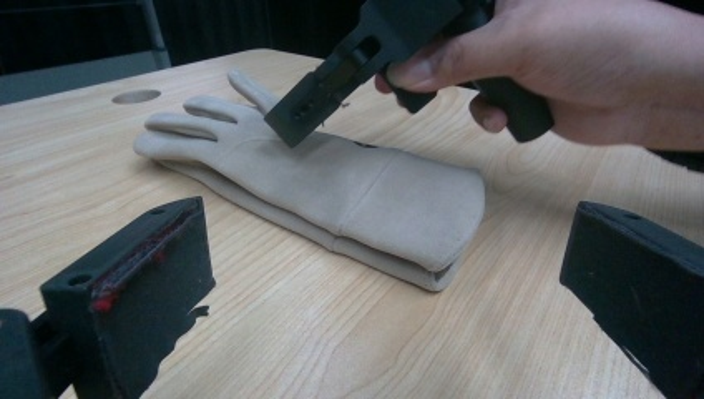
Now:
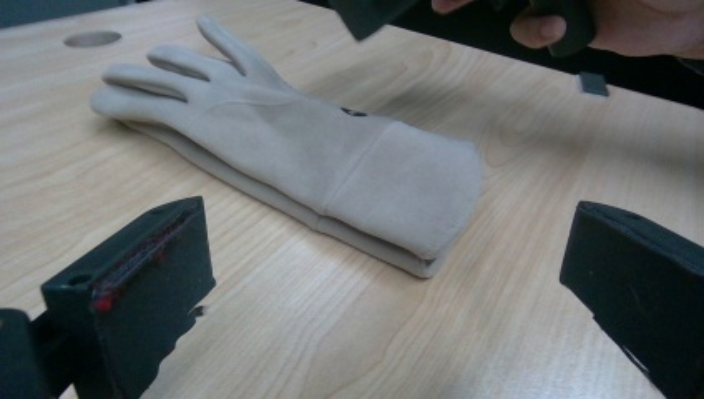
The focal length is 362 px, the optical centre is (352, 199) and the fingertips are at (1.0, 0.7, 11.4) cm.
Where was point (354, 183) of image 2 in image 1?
[366, 205]
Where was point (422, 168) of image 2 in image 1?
[428, 191]
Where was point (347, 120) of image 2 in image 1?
[360, 151]
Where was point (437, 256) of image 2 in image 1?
[445, 270]
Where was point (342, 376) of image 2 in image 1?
[356, 379]
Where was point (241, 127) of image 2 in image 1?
[264, 160]
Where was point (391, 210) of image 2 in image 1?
[400, 227]
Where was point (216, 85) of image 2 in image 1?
[243, 126]
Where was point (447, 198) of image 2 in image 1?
[452, 216]
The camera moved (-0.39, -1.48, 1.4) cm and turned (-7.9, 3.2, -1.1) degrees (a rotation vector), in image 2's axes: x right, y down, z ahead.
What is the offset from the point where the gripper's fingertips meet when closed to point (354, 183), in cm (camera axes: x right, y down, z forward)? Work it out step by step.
Match in image 1: (366, 205)
Lens distortion: small
With the camera's turn undone = (366, 205) rotated by (7.9, -3.2, 1.1) degrees = (346, 155)
Disparity in y = 155 - 183 = -28 px
Pixels from centre = 155 - 199 = -44 px
Depth = (focal length * move down - pixels from centre * move ahead) / disparity = (362 * (-1.48) - (-44) * 1.4) / (-28) = (-535.76 - (-61.6)) / (-28) = -474.16 / (-28) = 16.9 cm
Right of the camera = (x - centre x) * depth / focal length = (354 - 352) * 16.9 / 362 = 0.1 cm
Down from the camera = (y - centre y) * depth / focal length = (183 - 199) * 16.9 / 362 = -0.7 cm
Offset = (right, down, depth) - fingertips = (0.1, -0.7, 16.9) - (1.0, 0.7, 11.4) = (-0.9, -1.4, 5.5) cm
If I closed now, would that point be between the fingertips? no
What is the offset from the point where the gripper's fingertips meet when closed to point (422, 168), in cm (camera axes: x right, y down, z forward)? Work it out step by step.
Match in image 1: (428, 191)
Lens distortion: small
With the camera's turn undone = (428, 191) rotated by (7.9, -3.2, 1.1) degrees = (409, 142)
Disparity in y = 142 - 168 = -26 px
Pixels from centre = 142 - 199 = -57 px
Depth = (focal length * move down - pixels from centre * move ahead) / disparity = (362 * (-1.48) - (-57) * 1.4) / (-26) = (-535.76 - (-79.8)) / (-26) = -455.96 / (-26) = 17.5 cm
Right of the camera = (x - centre x) * depth / focal length = (422 - 352) * 17.5 / 362 = 3.4 cm
Down from the camera = (y - centre y) * depth / focal length = (168 - 199) * 17.5 / 362 = -1.5 cm
Offset = (right, down, depth) - fingertips = (3.4, -1.5, 17.5) - (1.0, 0.7, 11.4) = (2.4, -2.2, 6.1) cm
If I closed now, would that point be between the fingertips? no
